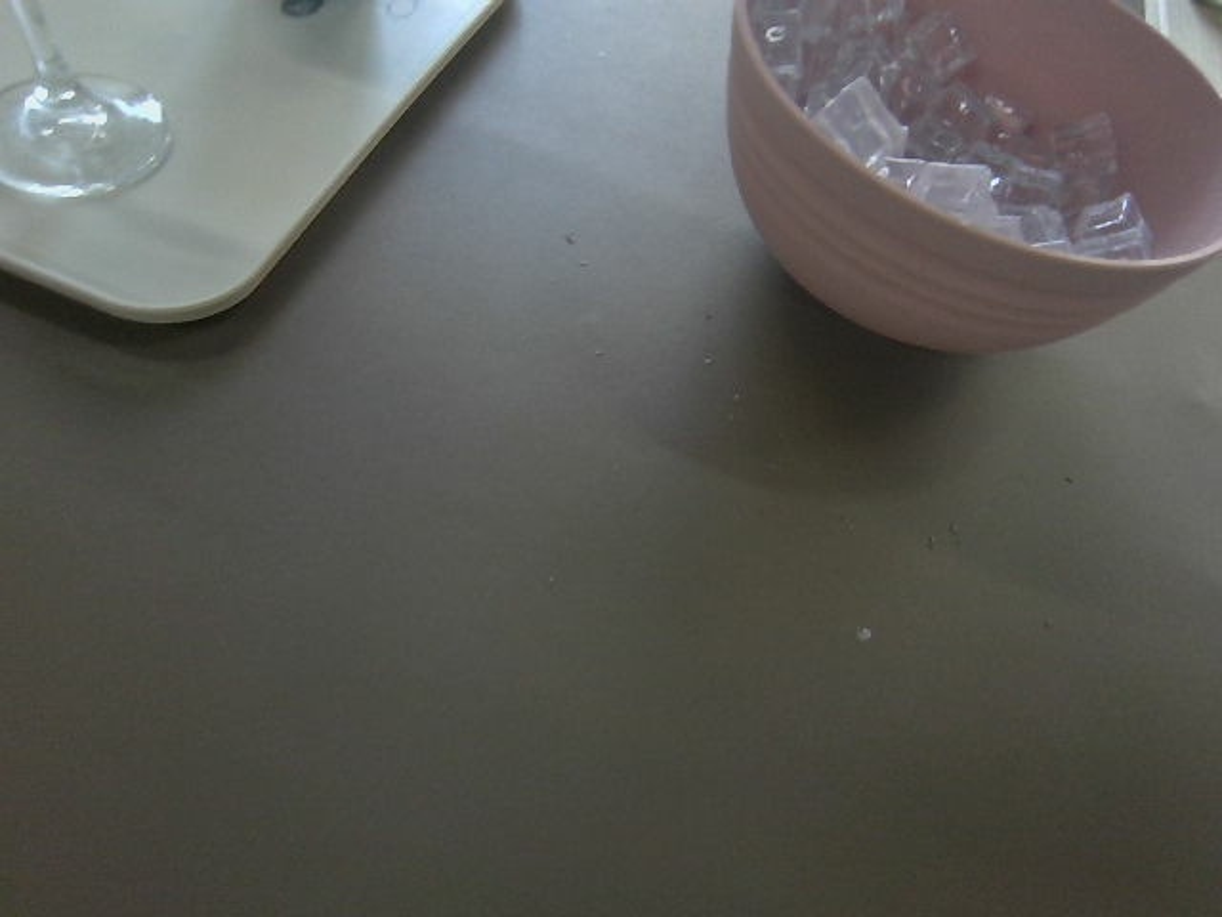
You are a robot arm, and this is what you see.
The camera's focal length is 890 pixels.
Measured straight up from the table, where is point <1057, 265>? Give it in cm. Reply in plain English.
Its height is 9.3 centimeters.
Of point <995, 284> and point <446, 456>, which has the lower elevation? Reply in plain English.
It's point <446, 456>.
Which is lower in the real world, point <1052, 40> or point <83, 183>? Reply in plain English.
Point <83, 183> is lower.
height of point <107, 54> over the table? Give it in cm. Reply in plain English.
It's 1.6 centimeters up.
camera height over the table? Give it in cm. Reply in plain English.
The camera is at 24.8 centimeters.
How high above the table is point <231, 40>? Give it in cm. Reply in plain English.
It's 1.6 centimeters up.
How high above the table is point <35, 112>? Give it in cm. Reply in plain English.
Its height is 2.3 centimeters.
